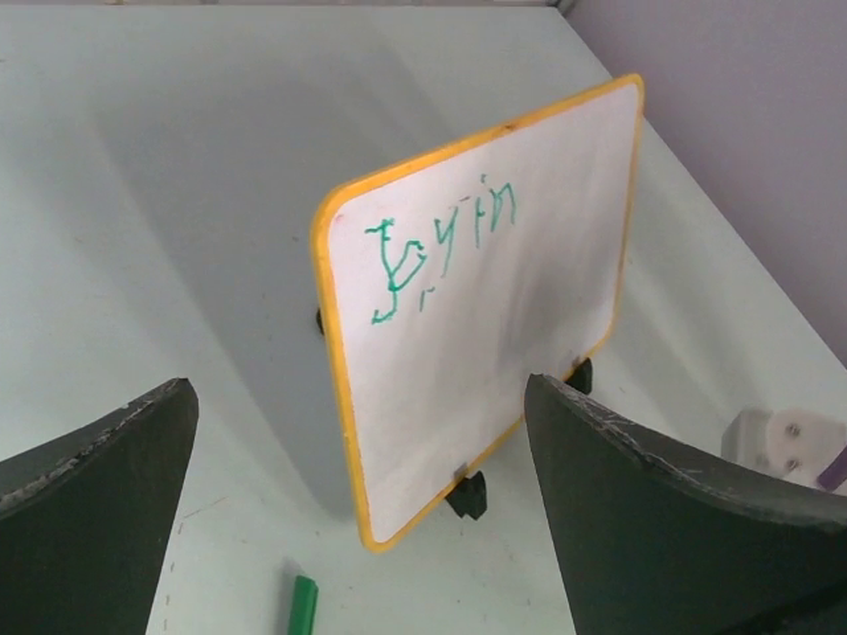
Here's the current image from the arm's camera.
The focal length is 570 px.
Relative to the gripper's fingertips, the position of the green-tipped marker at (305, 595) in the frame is lower.
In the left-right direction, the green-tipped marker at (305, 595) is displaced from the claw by 31 millimetres to the left.
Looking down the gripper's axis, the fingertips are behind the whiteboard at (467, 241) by 137 millimetres.
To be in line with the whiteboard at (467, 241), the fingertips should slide 54 millimetres to the right.
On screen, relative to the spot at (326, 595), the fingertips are higher.
